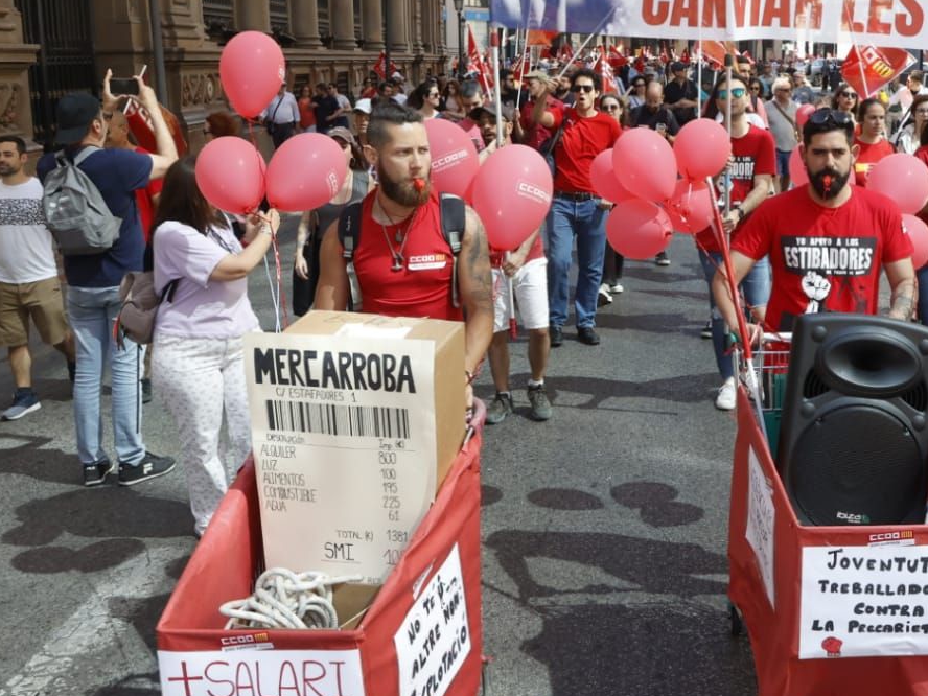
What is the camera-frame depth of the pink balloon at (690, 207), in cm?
561.7
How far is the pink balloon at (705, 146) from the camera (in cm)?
562.9
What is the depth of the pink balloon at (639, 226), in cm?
560.9
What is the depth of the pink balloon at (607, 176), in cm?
585.2
